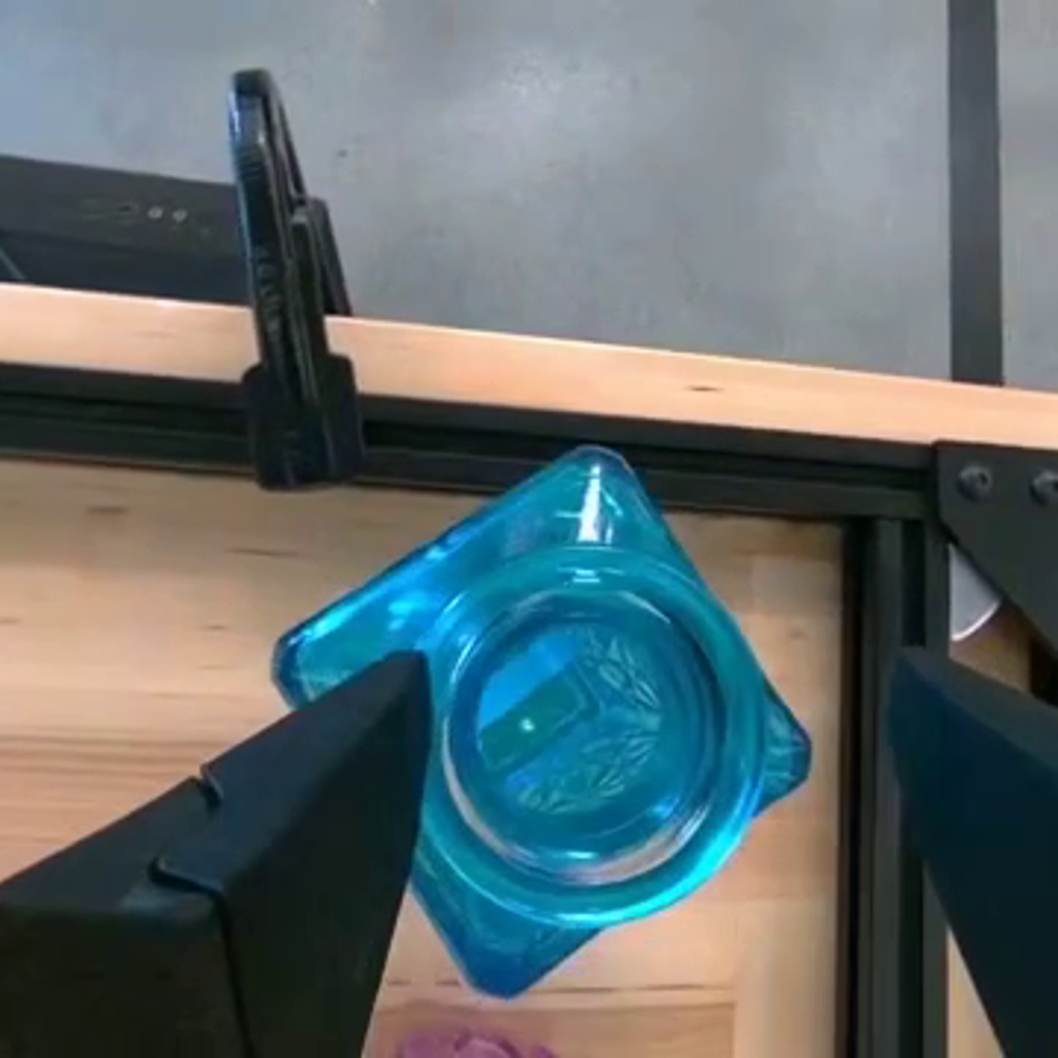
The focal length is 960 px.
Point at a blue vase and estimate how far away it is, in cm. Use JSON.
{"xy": [621, 739], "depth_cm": 12.7}
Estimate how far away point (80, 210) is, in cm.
55.7
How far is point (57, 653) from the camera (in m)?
0.225
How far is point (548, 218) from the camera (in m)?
1.181
